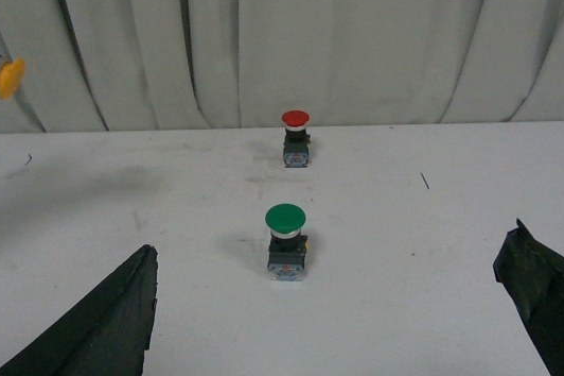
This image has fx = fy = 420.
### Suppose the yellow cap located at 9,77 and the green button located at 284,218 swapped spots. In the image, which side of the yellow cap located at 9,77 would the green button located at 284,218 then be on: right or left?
Left.

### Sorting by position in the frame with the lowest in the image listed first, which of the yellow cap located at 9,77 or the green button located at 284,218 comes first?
The green button.

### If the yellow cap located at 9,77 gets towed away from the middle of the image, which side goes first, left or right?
Left.

